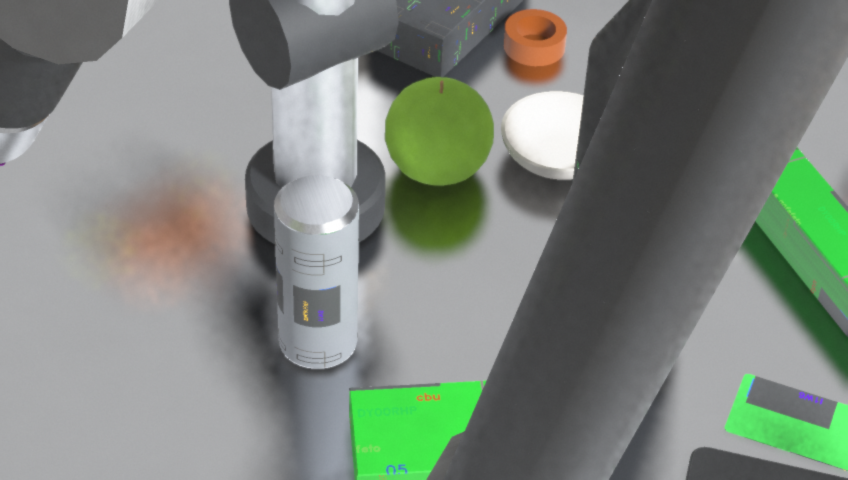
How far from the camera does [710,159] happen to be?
0.644 m

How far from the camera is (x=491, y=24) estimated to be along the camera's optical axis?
1460mm

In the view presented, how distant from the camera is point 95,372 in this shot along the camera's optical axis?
119.3 centimetres

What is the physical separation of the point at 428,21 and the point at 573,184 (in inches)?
28.05

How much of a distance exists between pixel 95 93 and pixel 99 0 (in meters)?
0.730

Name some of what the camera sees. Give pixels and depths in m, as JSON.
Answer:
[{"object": "can", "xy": [317, 270], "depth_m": 1.131}, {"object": "bowl", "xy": [544, 133], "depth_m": 1.372}]

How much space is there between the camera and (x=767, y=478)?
1139 millimetres

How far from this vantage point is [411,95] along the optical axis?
1298mm

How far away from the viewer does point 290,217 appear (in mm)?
1112

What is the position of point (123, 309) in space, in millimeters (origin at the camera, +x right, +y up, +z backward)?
(-206, -48, -1234)

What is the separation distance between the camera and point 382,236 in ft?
4.242

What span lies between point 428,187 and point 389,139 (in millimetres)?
52

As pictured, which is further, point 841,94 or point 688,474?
point 841,94

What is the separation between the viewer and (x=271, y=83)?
118.4 cm

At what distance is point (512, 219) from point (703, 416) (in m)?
0.218

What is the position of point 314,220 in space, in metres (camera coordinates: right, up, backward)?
(-0.068, 0.012, -1.111)

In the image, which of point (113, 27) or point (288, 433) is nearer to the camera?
point (113, 27)

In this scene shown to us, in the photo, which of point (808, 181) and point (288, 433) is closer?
point (288, 433)
